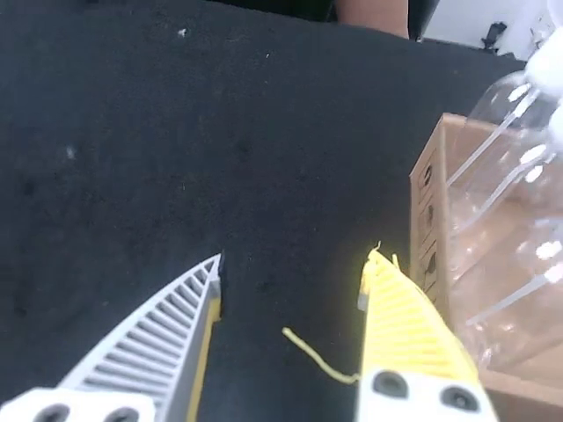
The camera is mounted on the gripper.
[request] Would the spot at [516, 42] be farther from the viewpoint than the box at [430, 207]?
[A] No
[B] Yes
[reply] B
